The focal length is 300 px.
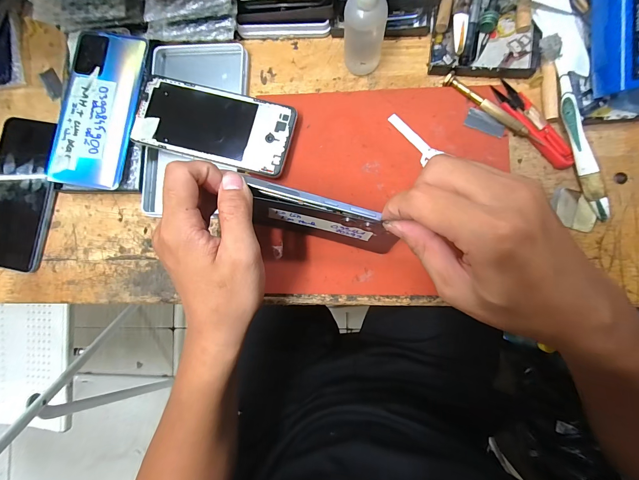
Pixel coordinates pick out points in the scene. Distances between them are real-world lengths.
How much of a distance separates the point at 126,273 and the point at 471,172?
332 mm

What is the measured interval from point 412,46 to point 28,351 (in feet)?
2.892

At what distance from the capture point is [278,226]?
0.984ft

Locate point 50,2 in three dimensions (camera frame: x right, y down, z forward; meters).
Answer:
(-0.250, -0.221, 0.280)

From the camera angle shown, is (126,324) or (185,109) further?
(126,324)

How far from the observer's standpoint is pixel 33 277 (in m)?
0.322

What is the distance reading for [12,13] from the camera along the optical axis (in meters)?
0.328

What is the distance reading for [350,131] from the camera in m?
0.304

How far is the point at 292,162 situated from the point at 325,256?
100mm

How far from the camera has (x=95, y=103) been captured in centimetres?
29.8

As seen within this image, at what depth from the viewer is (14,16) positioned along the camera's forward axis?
33.0 centimetres

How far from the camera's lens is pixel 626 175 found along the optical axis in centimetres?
27.9

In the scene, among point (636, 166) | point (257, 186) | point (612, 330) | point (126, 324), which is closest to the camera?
point (612, 330)

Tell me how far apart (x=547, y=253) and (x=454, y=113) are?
0.190 metres

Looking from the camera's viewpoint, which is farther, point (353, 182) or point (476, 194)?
point (353, 182)

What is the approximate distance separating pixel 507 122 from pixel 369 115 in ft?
0.423

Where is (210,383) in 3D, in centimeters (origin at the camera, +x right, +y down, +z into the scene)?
(-8.3, 10.8, 22.9)

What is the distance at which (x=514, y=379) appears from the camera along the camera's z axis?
26.31 inches

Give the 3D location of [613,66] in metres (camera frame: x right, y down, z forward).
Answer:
(0.252, -0.149, 0.259)

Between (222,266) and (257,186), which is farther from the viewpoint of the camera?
(257,186)

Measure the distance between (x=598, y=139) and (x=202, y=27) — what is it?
1.290 ft

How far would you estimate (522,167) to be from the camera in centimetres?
28.9

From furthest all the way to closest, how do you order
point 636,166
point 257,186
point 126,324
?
point 126,324, point 636,166, point 257,186
